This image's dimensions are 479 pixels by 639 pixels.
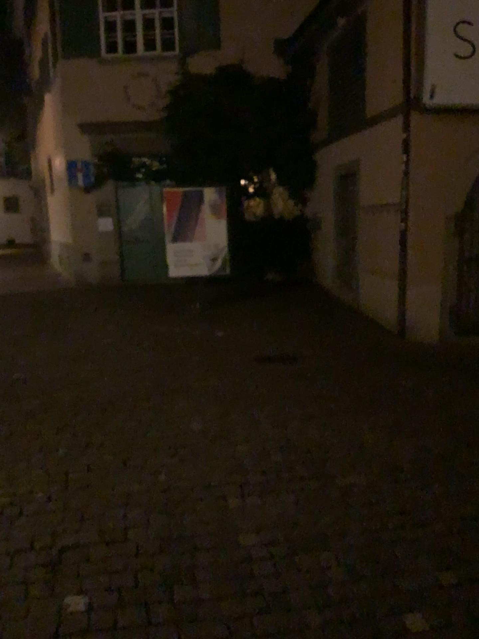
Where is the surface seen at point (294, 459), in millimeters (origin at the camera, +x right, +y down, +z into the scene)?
(357, 936, 3445)

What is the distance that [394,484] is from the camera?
10.3ft

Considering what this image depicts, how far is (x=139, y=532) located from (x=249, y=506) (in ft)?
1.96

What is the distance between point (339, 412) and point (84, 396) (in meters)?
2.10

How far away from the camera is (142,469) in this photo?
323 cm

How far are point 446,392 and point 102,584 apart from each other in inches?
141

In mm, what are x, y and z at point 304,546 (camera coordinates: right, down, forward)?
(310, 1099, 2535)

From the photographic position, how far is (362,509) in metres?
2.88

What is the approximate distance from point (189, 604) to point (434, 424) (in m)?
2.57

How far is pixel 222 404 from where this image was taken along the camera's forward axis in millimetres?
4418

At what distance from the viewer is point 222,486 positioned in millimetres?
3066

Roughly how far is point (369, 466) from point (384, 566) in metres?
0.98

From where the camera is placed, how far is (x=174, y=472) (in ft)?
10.6

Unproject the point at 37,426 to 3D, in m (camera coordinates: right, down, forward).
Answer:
(-1.44, 0.82, 3.87)

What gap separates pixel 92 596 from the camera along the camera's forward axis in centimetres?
215

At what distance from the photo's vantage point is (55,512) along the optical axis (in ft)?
9.00

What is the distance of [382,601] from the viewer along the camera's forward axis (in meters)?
2.19
